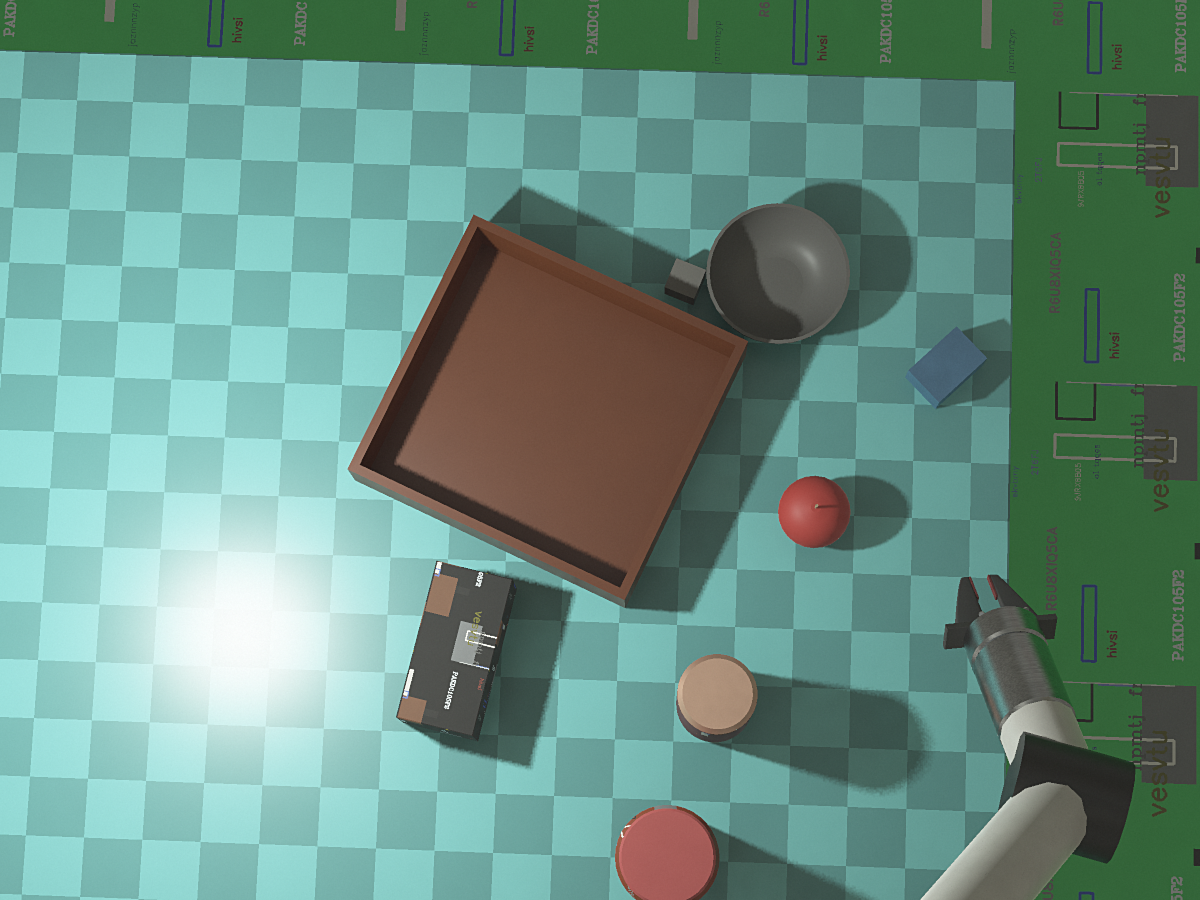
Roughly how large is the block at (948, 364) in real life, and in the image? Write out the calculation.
True size ≈ 6.2 cm
Endpoints: (919, 391), (972, 343)
Size in the image = √((972 - 919)² + (391 - 343)²) = 72 px
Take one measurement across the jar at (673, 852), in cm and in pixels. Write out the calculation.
True size ≈ 8.3 cm
Endpoints: (615, 852), (718, 852)
Size in the image = 718 - 615 = 103 px
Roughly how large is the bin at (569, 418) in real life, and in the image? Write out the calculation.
True size ≈ 26.5 cm
Endpoints: (409, 343), (688, 475)
Size in the image = √((688 - 409)² + (475 - 343)²) = 309 px
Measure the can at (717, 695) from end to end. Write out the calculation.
True size ≈ 7.1 cm
Endpoints: (717, 654), (717, 741)
Size in the image = 741 - 654 = 87 px
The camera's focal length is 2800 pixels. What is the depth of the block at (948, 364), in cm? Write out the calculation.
Distance = focal length × true size / size in the image = 2800 × 6.2 / 72 = 241.1 cm
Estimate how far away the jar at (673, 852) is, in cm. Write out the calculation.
Distance = focal length × true size / size in the image = 2800 × 8.3 / 103 = 225.6 cm
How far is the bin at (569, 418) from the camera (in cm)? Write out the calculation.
Distance = focal length × true size / size in the image = 2800 × 26.5 / 309 = 240.1 cm
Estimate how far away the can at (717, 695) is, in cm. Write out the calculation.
Distance = focal length × true size / size in the image = 2800 × 7.1 / 87 = 228.5 cm
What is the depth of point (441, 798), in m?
2.41
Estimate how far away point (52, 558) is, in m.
2.45
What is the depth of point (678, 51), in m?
3.50
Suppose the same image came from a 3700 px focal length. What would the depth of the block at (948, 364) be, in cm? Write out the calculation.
Distance = focal length × true size / size in the image = 3700 × 6.2 / 72 = 318.6 cm
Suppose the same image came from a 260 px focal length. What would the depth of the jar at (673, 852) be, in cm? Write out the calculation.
Distance = focal length × true size / size in the image = 260 × 8.3 / 103 = 21.0 cm
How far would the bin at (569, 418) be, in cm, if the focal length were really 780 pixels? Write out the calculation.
Distance = focal length × true size / size in the image = 780 × 26.5 / 309 = 66.9 cm
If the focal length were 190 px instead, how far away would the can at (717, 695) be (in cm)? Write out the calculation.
Distance = focal length × true size / size in the image = 190 × 7.1 / 87 = 15.5 cm
